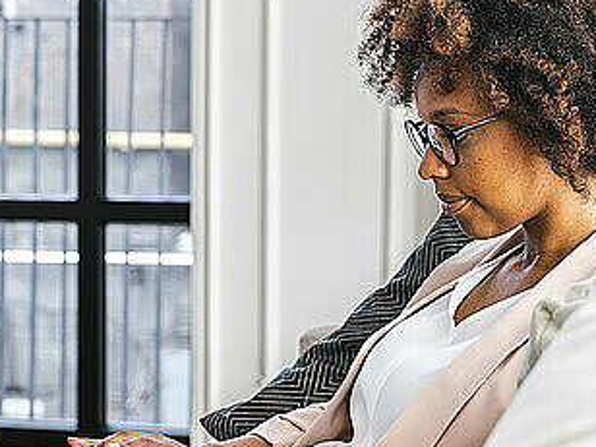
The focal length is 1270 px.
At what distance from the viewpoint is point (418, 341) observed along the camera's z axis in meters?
1.59

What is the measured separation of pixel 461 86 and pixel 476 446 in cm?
45

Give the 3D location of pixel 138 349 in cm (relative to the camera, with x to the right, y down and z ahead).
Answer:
(-51, 40, 407)

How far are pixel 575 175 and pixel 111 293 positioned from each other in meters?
2.75

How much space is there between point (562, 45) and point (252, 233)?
125 cm

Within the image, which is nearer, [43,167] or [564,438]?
[564,438]

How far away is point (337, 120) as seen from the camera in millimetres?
2586

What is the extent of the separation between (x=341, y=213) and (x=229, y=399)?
461 mm

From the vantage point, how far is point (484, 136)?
1.51 metres

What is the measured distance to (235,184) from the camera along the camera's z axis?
2628mm

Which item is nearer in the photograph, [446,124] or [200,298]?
[446,124]

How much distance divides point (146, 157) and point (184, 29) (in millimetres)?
415

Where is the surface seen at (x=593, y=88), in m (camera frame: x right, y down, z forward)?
(0.34, -0.16, 1.47)

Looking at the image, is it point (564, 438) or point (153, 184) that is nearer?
point (564, 438)

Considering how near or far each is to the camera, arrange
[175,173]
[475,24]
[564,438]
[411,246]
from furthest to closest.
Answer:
[175,173]
[411,246]
[475,24]
[564,438]

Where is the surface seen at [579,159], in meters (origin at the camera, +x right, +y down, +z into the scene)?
(0.33, -0.07, 1.47)

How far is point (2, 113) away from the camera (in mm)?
4071

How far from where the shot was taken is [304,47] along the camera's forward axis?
2.59 meters

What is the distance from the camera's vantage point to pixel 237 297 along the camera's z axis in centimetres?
265

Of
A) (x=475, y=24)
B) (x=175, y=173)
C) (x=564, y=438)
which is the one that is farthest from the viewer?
(x=175, y=173)

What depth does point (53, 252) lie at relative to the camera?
13.3ft

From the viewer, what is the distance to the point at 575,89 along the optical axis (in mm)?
1466

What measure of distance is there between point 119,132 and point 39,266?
1.65ft
